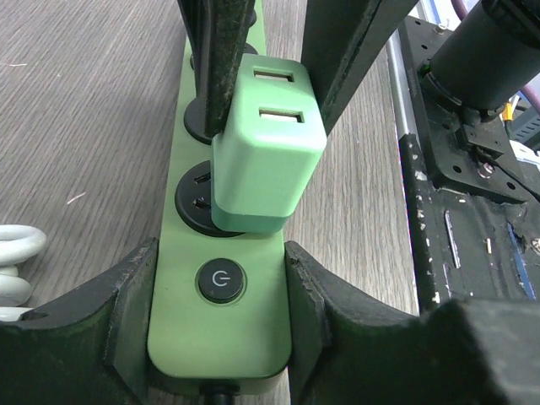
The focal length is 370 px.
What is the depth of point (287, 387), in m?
0.15
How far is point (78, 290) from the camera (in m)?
0.09
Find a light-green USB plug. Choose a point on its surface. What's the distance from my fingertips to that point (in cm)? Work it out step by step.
Where the fingertips would meet: at (218, 248), depth ≈ 14.9 cm
Light-green USB plug: at (264, 160), depth ≈ 9.8 cm
Ahead = object depth - fingertip depth = 9.8 - 14.9 = -5.1 cm
Right of the fingertips ≈ 1.3 cm
Down from the fingertips ≈ -3.0 cm
Distance = √(ahead² + right² + down²) = √((-5.1)² + 1.3² + (-3.0)²) = 6.1 cm
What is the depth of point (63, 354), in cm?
6.0
